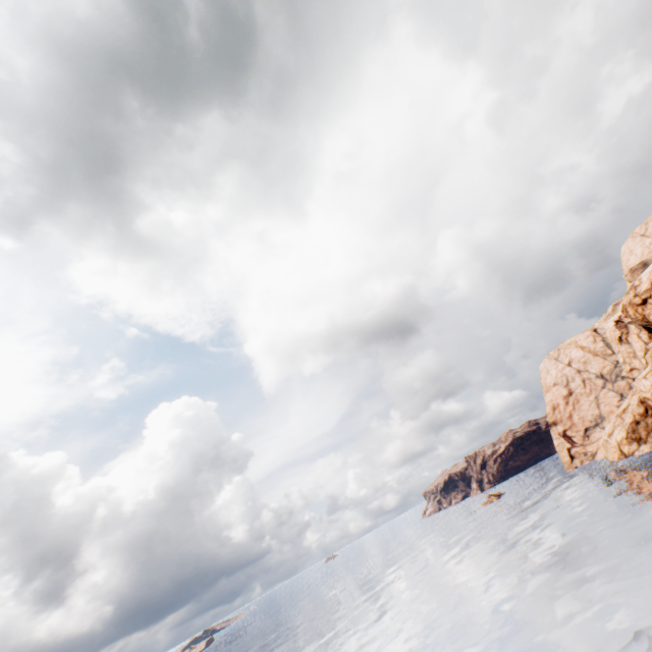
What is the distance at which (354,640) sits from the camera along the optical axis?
160 feet

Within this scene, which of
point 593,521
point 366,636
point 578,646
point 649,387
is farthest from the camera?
point 649,387

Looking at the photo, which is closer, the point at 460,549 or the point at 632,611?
the point at 632,611

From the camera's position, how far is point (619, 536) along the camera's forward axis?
111ft

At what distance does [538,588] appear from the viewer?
32938mm

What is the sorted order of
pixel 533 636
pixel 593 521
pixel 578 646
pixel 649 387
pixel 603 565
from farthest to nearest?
pixel 649 387, pixel 593 521, pixel 603 565, pixel 533 636, pixel 578 646

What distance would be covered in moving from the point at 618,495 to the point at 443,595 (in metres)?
28.3

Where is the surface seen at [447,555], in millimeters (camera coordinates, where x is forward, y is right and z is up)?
(67250, 25114, -47390)

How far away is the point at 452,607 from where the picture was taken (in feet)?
132

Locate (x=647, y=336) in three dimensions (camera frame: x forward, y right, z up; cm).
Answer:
(6712, 6618, -220)

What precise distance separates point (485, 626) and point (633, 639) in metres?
15.3

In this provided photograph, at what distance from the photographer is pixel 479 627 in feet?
105

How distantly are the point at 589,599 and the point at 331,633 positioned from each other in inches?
2025

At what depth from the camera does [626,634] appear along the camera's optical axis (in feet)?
68.3

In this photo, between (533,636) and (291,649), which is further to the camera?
(291,649)

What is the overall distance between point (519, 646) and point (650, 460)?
46.5 m

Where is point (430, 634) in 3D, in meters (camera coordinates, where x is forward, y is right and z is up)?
(36.53, 11.70, -34.53)

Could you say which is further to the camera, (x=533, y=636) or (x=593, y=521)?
(x=593, y=521)

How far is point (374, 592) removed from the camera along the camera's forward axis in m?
72.2

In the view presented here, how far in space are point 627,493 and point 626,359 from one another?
41.0 metres

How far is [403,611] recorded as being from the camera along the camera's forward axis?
160 ft

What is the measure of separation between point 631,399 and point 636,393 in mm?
1531

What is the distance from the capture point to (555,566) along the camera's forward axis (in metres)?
35.3
